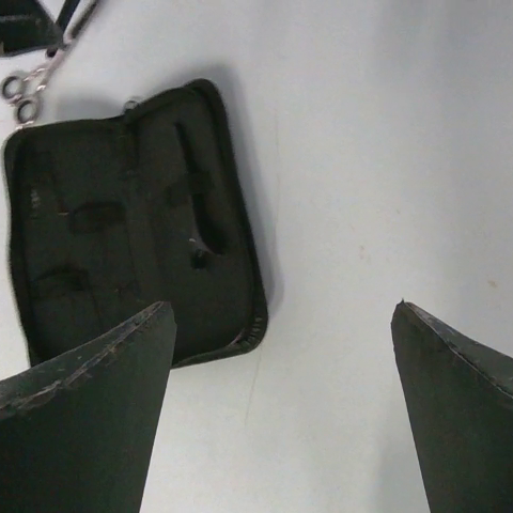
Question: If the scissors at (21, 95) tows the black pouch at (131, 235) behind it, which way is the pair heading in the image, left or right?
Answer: left

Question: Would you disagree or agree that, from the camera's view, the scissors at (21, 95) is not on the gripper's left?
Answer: disagree

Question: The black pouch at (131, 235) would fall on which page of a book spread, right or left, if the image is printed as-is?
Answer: left

